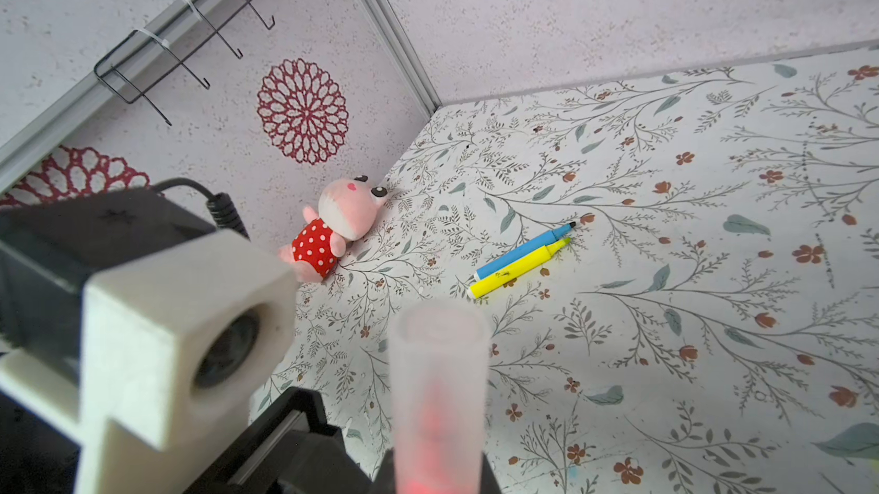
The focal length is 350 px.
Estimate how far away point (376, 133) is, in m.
0.764
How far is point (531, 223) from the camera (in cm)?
42.4
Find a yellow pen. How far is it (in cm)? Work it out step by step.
Location: (539, 256)
Edges: (472, 293), (570, 239)
Size in pixels = sqrt((570 - 472)**2 + (293 - 239)**2) = 112 px
Physical size ~ 11.7 cm
Distance = focal length * physical size / size in pixels = 350 * 11.7 / 112 = 36.6 cm
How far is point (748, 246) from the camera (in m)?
0.283
